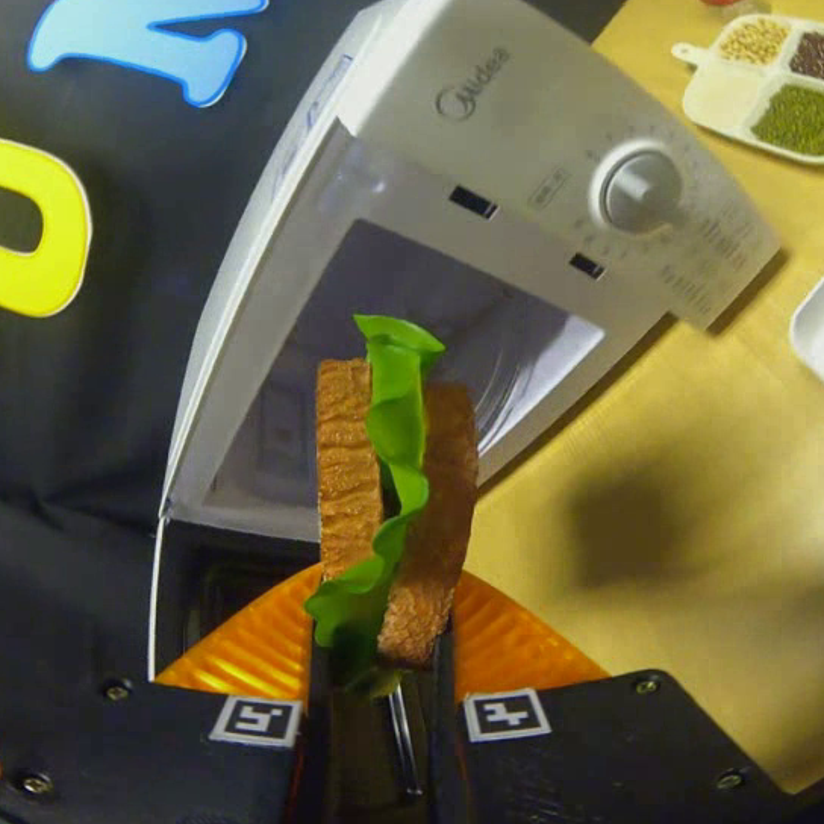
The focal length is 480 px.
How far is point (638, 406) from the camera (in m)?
0.297
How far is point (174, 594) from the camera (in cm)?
28.8
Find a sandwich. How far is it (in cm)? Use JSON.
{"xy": [393, 418], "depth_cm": 10.6}
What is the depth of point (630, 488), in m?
0.283
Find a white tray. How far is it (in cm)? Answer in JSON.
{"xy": [715, 88], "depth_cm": 24.5}
